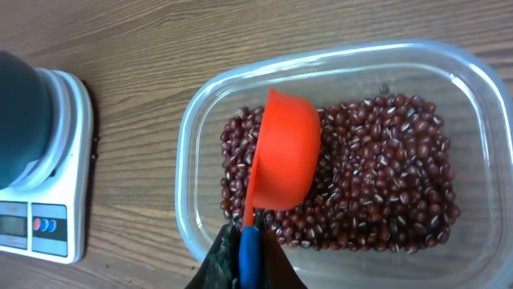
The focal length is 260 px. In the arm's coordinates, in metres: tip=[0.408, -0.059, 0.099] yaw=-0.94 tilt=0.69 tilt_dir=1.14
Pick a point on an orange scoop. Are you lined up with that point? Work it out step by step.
Orange scoop: at (285, 152)
Where the gripper would land if it went straight down: (298, 217)
Error right in the picture ≈ 0.008 m (as if seen from straight overhead; perspective puts the point's pixel left of the landing spot)
Error up in the picture ≈ 0.034 m
Picture right, in the arm's axes = (cos(yaw), sin(yaw)) = (cos(-0.94), sin(-0.94)) = (0.590, -0.808)
Picture up, in the arm's axes = (-sin(yaw), cos(yaw)) = (0.808, 0.590)
Move = error right × picture right + error up × picture up = 0.008 × (0.590, -0.808) + 0.034 × (0.808, 0.590) = (0.032, 0.014) m
New position = tip + move = (0.408, -0.059) + (0.032, 0.014) = (0.440, -0.045) m
Length of the move = √(0.032² + 0.014²) = 0.035 m
Lined up (within 0.02 m)? 0.035 ≥ 0.02, so no
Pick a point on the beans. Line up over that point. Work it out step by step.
Beans: at (385, 177)
Where the gripper would land if it went straight down: (298, 217)
Error right in the picture ≈ 0.051 m
Error up in the picture ≈ 0.024 m
Picture right, in the arm's axes = (cos(yaw), sin(yaw)) = (cos(-0.94), sin(-0.94)) = (0.590, -0.808)
Picture up, in the arm's axes = (-sin(yaw), cos(yaw)) = (0.808, 0.590)
Move = error right × picture right + error up × picture up = 0.051 × (0.590, -0.808) + 0.024 × (0.808, 0.590) = (0.049, -0.027) m
New position = tip + move = (0.408, -0.059) + (0.049, -0.027) = (0.457, -0.086) m
Length of the move = √(0.049² + (-0.027)²) = 0.056 m
Lined up to begin with (within 0.02 m)? 0.056 ≥ 0.02, so no
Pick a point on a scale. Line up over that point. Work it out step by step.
Scale: at (48, 200)
Where the gripper would land if it went straight down: (298, 217)
Error right in the picture ≈ -0.285 m
Error up in the picture ≈ 0.001 m
Picture right, in the arm's axes = (cos(yaw), sin(yaw)) = (cos(-0.94), sin(-0.94)) = (0.590, -0.808)
Picture up, in the arm's axes = (-sin(yaw), cos(yaw)) = (0.808, 0.590)
Move = error right × picture right + error up × picture up = -0.285 × (0.590, -0.808) + 0.001 × (0.808, 0.590) = (-0.167, 0.231) m
New position = tip + move = (0.408, -0.059) + (-0.167, 0.231) = (0.241, 0.172) m
Length of the move = √((-0.167)² + 0.231²) = 0.285 m
Lined up to begin with (within 0.02 m)? 0.285 ≥ 0.02, so no
